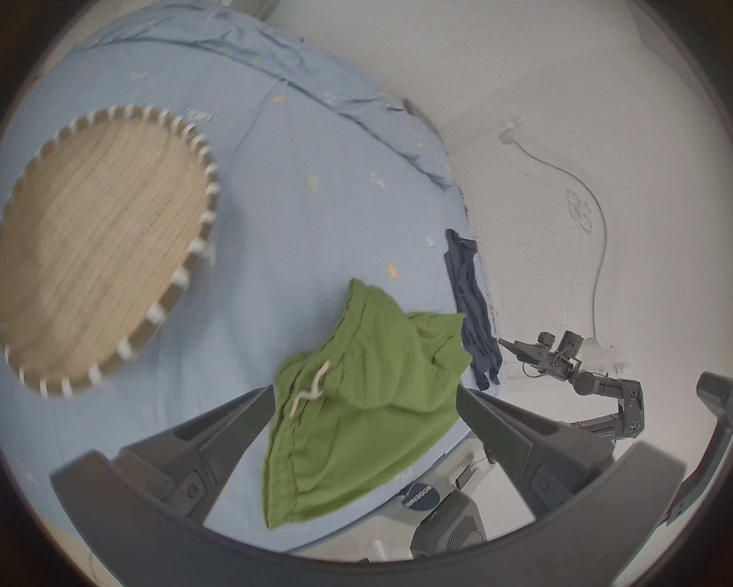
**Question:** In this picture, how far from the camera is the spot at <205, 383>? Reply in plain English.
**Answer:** Looks like 6.0 inches.

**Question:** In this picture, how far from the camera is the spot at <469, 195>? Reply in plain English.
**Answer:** Looks like 40.5 inches.

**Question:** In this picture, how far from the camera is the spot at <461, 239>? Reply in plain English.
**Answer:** Looks like 28.3 inches.

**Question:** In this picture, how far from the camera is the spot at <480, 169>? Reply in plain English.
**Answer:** Looks like 38.6 inches.

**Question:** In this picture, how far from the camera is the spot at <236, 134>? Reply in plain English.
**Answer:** Looks like 8.8 inches.

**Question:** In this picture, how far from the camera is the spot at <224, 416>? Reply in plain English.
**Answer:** Looks like 2.1 inches.

